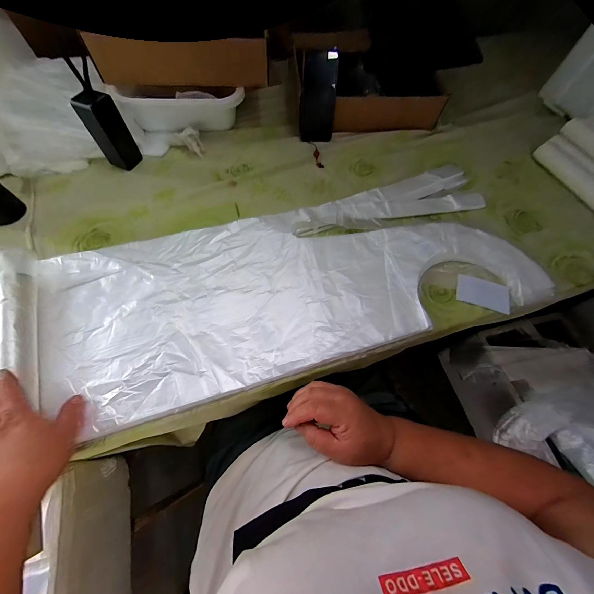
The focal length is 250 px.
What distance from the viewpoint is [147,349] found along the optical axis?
1.239 ft

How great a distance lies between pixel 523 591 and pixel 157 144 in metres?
0.84

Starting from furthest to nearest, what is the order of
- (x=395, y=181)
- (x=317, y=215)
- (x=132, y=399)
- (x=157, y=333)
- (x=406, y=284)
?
(x=395, y=181) > (x=317, y=215) > (x=406, y=284) > (x=157, y=333) > (x=132, y=399)

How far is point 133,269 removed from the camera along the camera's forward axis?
1.415 feet

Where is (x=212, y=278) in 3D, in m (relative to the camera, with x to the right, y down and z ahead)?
(-0.146, -0.032, 0.434)

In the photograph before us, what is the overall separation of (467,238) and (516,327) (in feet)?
2.00

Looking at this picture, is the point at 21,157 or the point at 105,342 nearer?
the point at 105,342

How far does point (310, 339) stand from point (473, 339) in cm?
71.4

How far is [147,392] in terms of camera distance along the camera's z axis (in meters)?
0.35

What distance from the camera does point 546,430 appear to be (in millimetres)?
710

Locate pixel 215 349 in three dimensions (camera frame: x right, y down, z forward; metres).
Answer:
(-0.125, 0.080, 0.382)

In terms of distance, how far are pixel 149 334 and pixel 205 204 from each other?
11.12 inches

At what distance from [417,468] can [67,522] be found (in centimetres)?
46.7

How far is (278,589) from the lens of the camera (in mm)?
170

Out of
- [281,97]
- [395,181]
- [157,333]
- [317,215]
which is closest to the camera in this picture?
[157,333]

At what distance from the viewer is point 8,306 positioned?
35.8 centimetres

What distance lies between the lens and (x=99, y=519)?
38.8 centimetres

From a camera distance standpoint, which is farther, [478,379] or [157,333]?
[478,379]

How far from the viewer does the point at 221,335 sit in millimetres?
393

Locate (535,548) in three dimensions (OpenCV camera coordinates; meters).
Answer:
(0.169, 0.178, 0.177)

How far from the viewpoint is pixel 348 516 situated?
0.697 ft

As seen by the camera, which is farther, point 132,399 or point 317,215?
point 317,215

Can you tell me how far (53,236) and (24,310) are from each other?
18.2cm
